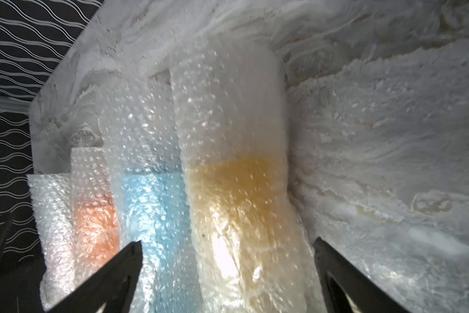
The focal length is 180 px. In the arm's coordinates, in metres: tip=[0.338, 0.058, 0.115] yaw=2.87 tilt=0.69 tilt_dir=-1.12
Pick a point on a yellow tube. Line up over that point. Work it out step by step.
Yellow tube: at (239, 216)
Where the gripper would land: (253, 232)
Offset right in the picture ≈ -0.009 m
Offset up in the picture ≈ 0.009 m
Picture right, in the arm's axes = (cos(yaw), sin(yaw)) = (cos(2.87), sin(2.87)) = (-0.963, 0.268)
Picture up, in the arm's axes = (-sin(yaw), cos(yaw)) = (-0.268, -0.963)
Move = offset right * picture right + offset up * picture up = -0.009 * (-0.963, 0.268) + 0.009 * (-0.268, -0.963) = (0.006, -0.011) m
Target = tip + move = (0.338, 0.058) + (0.006, -0.011) = (0.344, 0.047) m
Length of the move = sqrt(0.006^2 + (-0.011)^2) = 0.013 m
Lined up before the move (within 0.02 m)? 0.013 < 0.02, so yes
